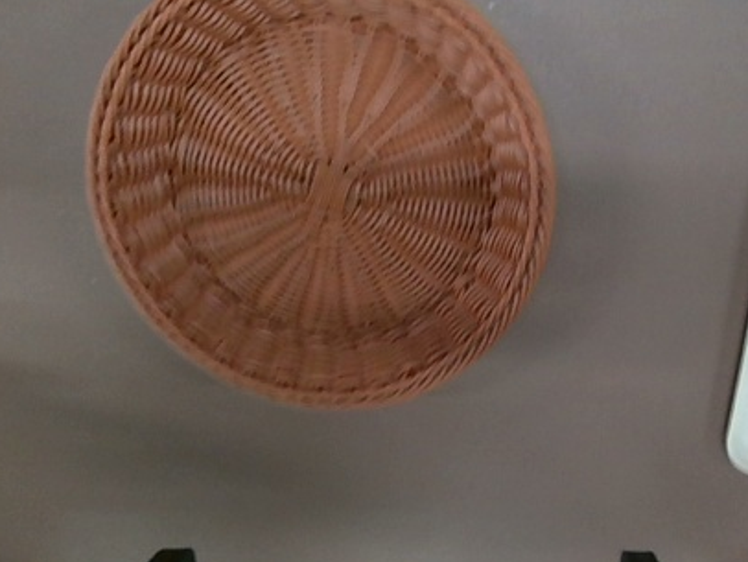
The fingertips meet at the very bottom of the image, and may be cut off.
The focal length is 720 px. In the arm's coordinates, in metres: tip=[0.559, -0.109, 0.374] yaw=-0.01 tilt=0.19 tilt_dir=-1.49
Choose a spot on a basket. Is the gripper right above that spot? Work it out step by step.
Basket: pixel (321, 157)
Spot straight below the gripper: (437, 228)
Offset right in the image ≈ -0.077 m
Offset up in the image ≈ 0.049 m
Image right, in the arm's axes = (cos(yaw), sin(yaw)) = (cos(-0.01), sin(-0.01)) = (1.000, -0.010)
Image up, in the arm's axes = (-sin(yaw), cos(yaw)) = (0.010, 1.000)
Move = offset right * image right + offset up * image up = -0.077 * (1.000, -0.010) + 0.049 * (0.010, 1.000) = (-0.077, 0.050) m
New position = tip + move = (0.559, -0.109) + (-0.077, 0.050) = (0.482, -0.059) m
Distance to move = sqrt((-0.077)^2 + 0.050^2) = 0.092 m
Lined up (within 0.02 m)? 0.092 >= 0.02, so no
